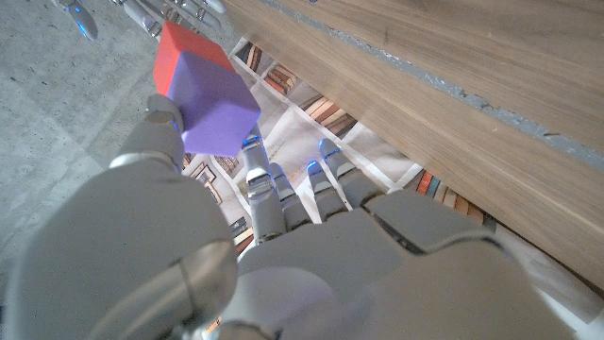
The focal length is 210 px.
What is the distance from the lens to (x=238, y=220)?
63.5cm

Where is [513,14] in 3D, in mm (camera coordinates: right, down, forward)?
(162, -110, 158)

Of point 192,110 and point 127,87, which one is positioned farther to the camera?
point 127,87

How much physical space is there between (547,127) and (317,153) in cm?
43.6

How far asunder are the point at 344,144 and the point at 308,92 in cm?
21.3

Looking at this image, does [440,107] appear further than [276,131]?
No

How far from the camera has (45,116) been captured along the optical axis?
0.663m

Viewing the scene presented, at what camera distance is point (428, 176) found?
1.567 ft

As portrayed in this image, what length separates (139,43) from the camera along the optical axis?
69.7 centimetres

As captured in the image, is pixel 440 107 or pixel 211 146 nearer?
pixel 211 146

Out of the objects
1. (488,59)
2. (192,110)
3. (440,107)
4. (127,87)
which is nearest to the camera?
(192,110)

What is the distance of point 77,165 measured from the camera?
79.5 centimetres

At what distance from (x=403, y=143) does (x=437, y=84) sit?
0.206 meters

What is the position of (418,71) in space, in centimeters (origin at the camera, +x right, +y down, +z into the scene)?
(15.7, -12.3, 27.4)

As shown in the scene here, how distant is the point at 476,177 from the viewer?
348 mm

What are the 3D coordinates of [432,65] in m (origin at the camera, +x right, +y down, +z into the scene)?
(0.160, -0.118, 0.249)

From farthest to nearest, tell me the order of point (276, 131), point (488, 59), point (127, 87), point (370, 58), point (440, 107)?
point (127, 87), point (276, 131), point (370, 58), point (440, 107), point (488, 59)

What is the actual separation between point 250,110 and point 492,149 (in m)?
0.319

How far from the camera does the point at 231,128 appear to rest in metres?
0.130

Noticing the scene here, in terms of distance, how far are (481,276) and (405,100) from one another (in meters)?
0.346

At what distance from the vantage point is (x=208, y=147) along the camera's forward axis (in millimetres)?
132

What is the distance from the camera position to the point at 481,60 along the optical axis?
201mm

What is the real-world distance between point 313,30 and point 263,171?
367 mm
